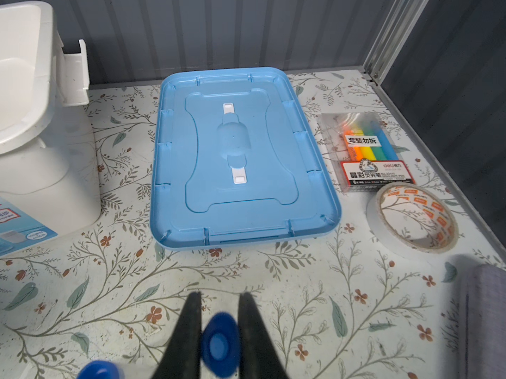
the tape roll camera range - 0.308 metres
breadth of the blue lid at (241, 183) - 0.251 metres
